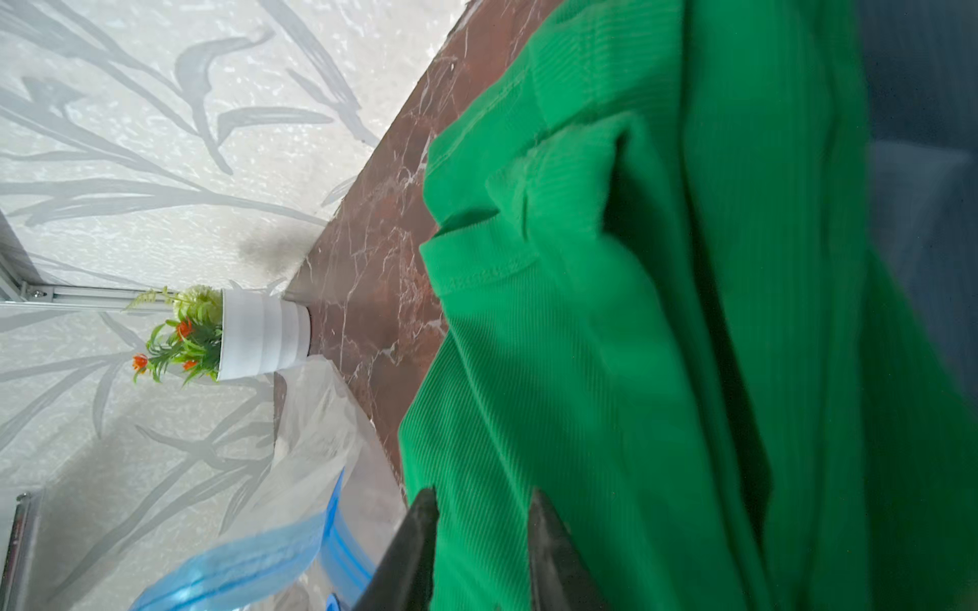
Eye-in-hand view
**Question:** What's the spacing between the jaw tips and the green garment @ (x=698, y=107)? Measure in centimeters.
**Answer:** 10.8 centimeters.

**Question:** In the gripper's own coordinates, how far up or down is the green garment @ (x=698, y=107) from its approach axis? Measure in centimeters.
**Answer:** Up 9.1 centimeters.

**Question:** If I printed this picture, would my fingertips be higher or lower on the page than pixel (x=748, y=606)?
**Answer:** Higher.

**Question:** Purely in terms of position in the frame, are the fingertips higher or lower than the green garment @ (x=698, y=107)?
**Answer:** Lower.

